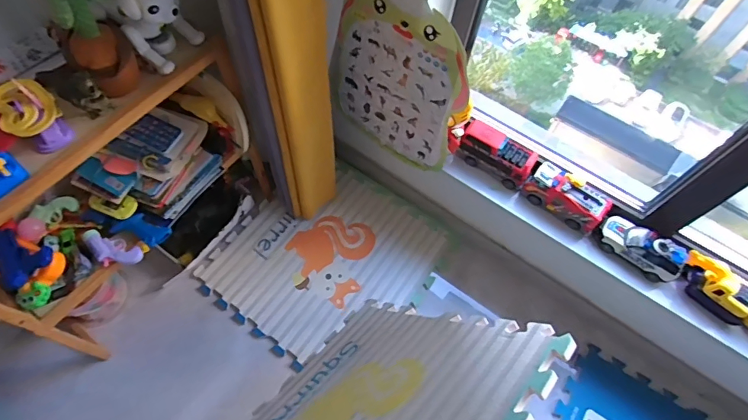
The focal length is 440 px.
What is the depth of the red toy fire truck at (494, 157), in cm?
116.0
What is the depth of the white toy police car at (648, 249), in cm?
102.9
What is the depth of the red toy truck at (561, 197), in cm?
109.9
